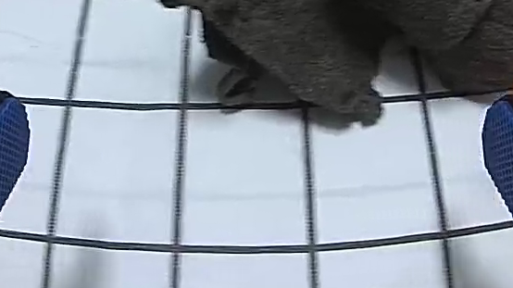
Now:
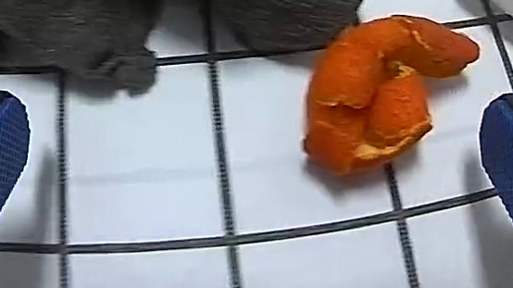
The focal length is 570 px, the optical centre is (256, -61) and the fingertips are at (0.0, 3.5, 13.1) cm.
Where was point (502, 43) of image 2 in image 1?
out of view
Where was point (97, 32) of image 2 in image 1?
[342, 76]
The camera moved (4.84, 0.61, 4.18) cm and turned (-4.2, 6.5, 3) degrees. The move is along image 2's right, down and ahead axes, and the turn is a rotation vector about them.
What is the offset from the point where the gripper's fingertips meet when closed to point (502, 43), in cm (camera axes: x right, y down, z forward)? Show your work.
In image 1: out of view, so can't triangulate
Depth ≈ 14.6 cm
Right of the camera ≈ 6.8 cm
Down from the camera ≈ 2.9 cm
From the fingertips = (right, down, depth) - fingertips = (6.8, 2.9, 14.6) - (0.0, 3.5, 13.1) = (6.8, -0.6, 1.5) cm
Between the fingers? no
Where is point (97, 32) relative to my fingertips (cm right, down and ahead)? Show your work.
In image 1: (342, 76)
Lens distortion: small
With the camera's turn undone = (342, 76) rotated by (4.2, -6.5, -3) degrees = (282, 28)
Shift in x = 282 - 97 = 185 px
Pixels from centre = 282 - 256 = 26 px
Depth = (focal length × move right - pixels from centre × move ahead) / shift = (570 × 4.84 - 26 × 4.18) / 185 = (2758.8 - 108.68) / 185 = 2650.12 / 185 = 14.3 cm
Right of the camera = (x - centre x) × depth / focal length = (97 - 256) × 14.3 / 570 = -4.0 cm
Down from the camera = (y - centre y) × depth / focal length = (32 - (-61)) × 14.3 / 570 = 2.3 cm
From the fingertips = (right, down, depth) - fingertips = (-4.0, 2.3, 14.3) - (0.0, 3.5, 13.1) = (-4.0, -1.2, 1.2) cm
Between the fingers? no
